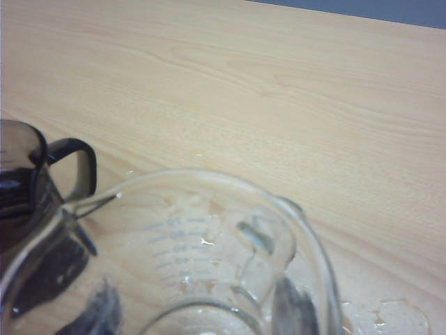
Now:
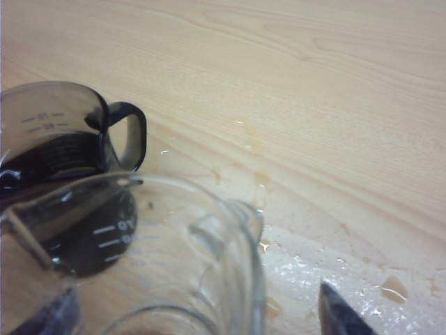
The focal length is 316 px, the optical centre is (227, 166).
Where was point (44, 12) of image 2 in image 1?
[14, 47]
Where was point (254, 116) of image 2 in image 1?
[213, 149]
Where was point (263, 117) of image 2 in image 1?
[221, 150]
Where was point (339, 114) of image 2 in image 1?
[295, 147]
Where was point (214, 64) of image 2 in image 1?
[177, 99]
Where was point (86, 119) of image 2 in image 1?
[29, 156]
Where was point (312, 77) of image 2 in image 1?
[271, 112]
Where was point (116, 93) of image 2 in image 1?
[76, 127]
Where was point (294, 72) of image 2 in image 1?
[254, 107]
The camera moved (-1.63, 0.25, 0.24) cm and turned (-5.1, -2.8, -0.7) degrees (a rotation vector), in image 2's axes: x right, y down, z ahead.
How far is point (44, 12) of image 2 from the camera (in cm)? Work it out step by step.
Match in image 1: (14, 47)
Lens distortion: small
With the camera's turn undone = (14, 47) rotated by (5.1, 2.8, 0.7) degrees = (30, 16)
Parallax in x = 30 - 44 = -14 px
Pixels from centre = 30 - 227 = -197 px
Depth = (focal length * move right - pixels from centre * move ahead) / parallax = (316 * (-1.63) - (-197) * 0.24) / (-14) = (-515.08 - (-47.28)) / (-14) = -467.8 / (-14) = 33.4 cm
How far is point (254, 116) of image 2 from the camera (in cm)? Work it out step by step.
Match in image 1: (213, 149)
Lens distortion: small
With the camera's turn undone = (213, 149) rotated by (5.1, 2.8, 0.7) degrees = (229, 121)
Parallax in x = 229 - 254 = -25 px
Pixels from centre = 229 - 227 = 2 px
Depth = (focal length * move right - pixels from centre * move ahead) / parallax = (316 * (-1.63) - 2 * 0.24) / (-25) = (-515.08 - 0.48) / (-25) = -515.56 / (-25) = 20.6 cm
